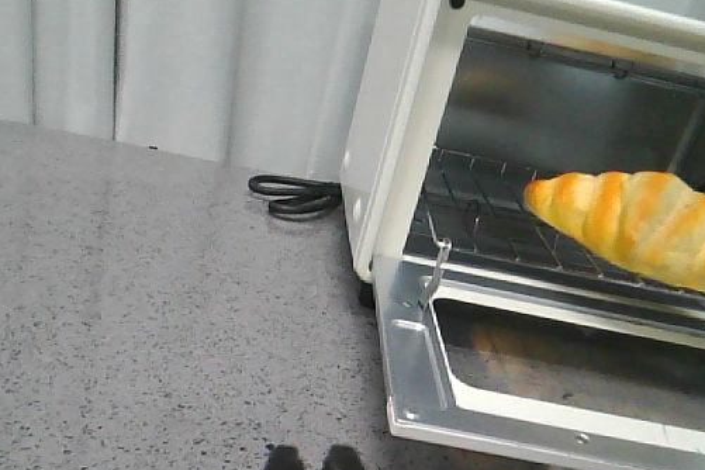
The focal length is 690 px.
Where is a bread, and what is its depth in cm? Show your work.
Pixel: (653, 230)
Endpoints: (636, 273), (670, 173)
Span in pixels = √((670 − 636)² + (273 − 173)²) = 106 px
Actual span ≈ 5.9 cm
Distance from the camera = focal length × actual span / span in pixels = 690 × 5.9 / 106 = 38.4 cm
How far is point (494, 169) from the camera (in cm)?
60.7
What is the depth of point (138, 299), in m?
0.407
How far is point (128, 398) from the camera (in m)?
0.321
